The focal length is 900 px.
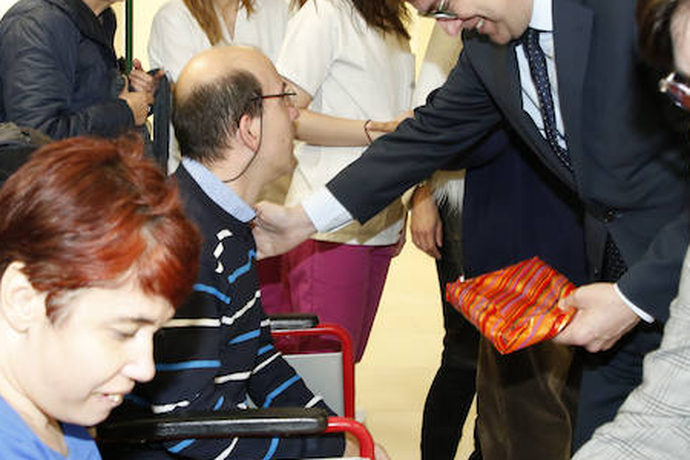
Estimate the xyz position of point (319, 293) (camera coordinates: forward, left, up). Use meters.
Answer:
(2.59, 0.07, -0.18)

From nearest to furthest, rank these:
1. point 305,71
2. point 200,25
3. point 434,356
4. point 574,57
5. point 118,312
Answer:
point 118,312 < point 574,57 < point 305,71 < point 200,25 < point 434,356

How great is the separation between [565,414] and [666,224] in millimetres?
627

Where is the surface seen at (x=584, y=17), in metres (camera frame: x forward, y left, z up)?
(1.70, -0.45, 0.40)

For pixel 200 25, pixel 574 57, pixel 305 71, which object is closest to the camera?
pixel 574 57

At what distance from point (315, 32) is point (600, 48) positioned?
1.01 meters

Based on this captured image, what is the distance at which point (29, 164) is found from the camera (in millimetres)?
1016

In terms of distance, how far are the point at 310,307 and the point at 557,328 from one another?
101 cm

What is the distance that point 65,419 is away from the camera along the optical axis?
1.06 meters

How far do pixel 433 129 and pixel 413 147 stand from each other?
0.07 metres

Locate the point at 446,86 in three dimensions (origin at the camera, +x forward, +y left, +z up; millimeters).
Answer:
(2137, -241, 342)

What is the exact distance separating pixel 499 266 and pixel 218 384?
864 mm

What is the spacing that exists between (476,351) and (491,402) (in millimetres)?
328

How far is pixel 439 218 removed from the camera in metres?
2.75

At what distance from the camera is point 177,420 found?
146 cm

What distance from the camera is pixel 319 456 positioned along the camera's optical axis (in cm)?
178

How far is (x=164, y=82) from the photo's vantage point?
284 centimetres

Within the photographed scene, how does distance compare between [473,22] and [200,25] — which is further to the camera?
[200,25]

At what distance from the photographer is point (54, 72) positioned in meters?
2.44

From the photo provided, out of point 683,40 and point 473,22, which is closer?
point 683,40

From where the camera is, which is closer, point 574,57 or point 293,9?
point 574,57

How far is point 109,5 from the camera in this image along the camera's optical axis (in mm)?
2837

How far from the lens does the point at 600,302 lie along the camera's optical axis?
5.61 feet
